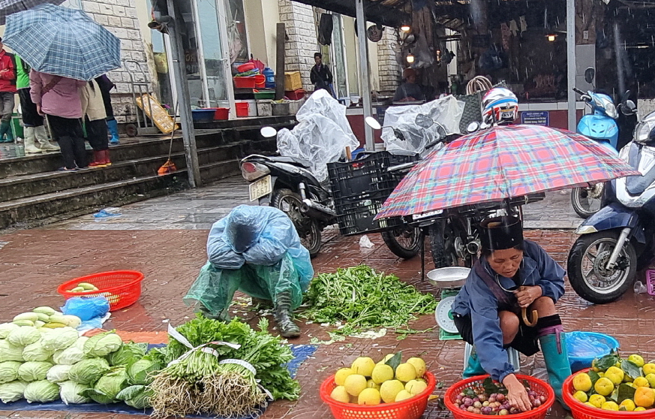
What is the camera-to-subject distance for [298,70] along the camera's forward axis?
57.5ft

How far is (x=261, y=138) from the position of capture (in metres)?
13.9

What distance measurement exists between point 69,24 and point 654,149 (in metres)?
7.80

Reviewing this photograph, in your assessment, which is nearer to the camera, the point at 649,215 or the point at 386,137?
the point at 649,215

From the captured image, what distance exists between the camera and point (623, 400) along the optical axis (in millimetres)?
2729

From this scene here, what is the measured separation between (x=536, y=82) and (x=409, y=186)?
11331 mm

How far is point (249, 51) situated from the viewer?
55.1 feet

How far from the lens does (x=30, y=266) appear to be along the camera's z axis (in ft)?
22.1

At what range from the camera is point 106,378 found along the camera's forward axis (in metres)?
3.78

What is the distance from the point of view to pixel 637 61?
44.9 ft

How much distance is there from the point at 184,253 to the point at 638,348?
4.83 metres

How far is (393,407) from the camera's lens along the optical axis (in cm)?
300

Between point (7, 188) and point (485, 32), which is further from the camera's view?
point (485, 32)

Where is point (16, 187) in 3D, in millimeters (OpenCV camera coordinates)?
(-4395, -330, 8796)

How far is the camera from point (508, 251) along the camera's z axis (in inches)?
111

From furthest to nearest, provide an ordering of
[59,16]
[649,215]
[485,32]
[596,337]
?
[485,32]
[59,16]
[649,215]
[596,337]

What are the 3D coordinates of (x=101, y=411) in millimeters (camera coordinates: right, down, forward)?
(-1351, 1215, 3755)

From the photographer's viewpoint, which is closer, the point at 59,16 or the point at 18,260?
the point at 18,260

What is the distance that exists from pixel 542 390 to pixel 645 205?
208 cm

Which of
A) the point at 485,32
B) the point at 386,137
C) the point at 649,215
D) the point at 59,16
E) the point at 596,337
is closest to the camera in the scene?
the point at 596,337

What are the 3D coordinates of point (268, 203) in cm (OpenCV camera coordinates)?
(-61, -6, 632)

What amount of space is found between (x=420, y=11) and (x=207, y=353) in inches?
365

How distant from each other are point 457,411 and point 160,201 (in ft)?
26.4
